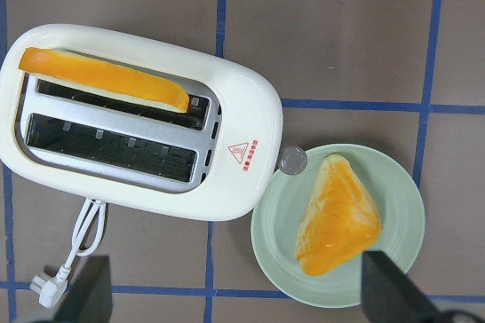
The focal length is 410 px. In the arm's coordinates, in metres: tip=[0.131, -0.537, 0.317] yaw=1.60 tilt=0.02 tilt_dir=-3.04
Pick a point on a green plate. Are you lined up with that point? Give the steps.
Green plate: pixel (276, 216)
Going straight down, the gripper lands at: (219, 169)
Error right in the image ≈ 0.071 m
Error up in the image ≈ -0.098 m
Image right, in the arm's axes = (cos(yaw), sin(yaw)) = (cos(1.60), sin(1.60)) = (-0.029, 1.000)
Image up, in the arm's axes = (-sin(yaw), cos(yaw)) = (-1.000, -0.029)
Move = error right × image right + error up × image up = 0.071 × (-0.029, 1.000) + (-0.098) × (-1.000, -0.029) = (0.096, 0.074) m
New position = tip + move = (0.131, -0.537) + (0.096, 0.074) = (0.227, -0.463) m
Length of the move = √(0.096² + 0.074²) = 0.121 m
Lined up (within 0.02 m)? 0.121 ≥ 0.02, so no
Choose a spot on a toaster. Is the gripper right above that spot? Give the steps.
Toaster: pixel (199, 163)
Going straight down, the gripper lands at: (219, 169)
Error right in the image ≈ -0.015 m
Error up in the image ≈ 0.004 m
Image right, in the arm's axes = (cos(yaw), sin(yaw)) = (cos(1.60), sin(1.60)) = (-0.029, 1.000)
Image up, in the arm's axes = (-sin(yaw), cos(yaw)) = (-1.000, -0.029)
Move = error right × image right + error up × image up = -0.015 × (-0.029, 1.000) + 0.004 × (-1.000, -0.029) = (-0.004, -0.015) m
New position = tip + move = (0.131, -0.537) + (-0.004, -0.015) = (0.127, -0.552) m
Length of the move = √((-0.004)² + (-0.015)²) = 0.016 m
Lined up (within 0.02 m)? 0.016 < 0.02, so yes
